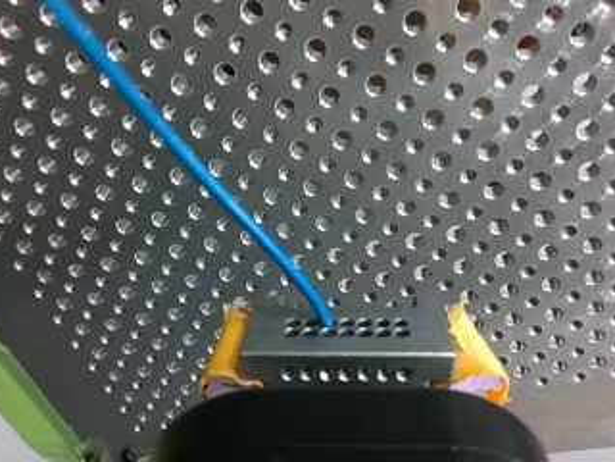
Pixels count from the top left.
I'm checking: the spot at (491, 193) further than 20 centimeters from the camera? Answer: yes
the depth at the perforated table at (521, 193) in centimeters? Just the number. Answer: 25.9
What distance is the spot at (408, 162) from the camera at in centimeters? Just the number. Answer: 25.7
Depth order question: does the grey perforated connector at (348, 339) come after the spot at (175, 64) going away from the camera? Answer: no
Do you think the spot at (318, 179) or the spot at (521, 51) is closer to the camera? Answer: spot at (521, 51)
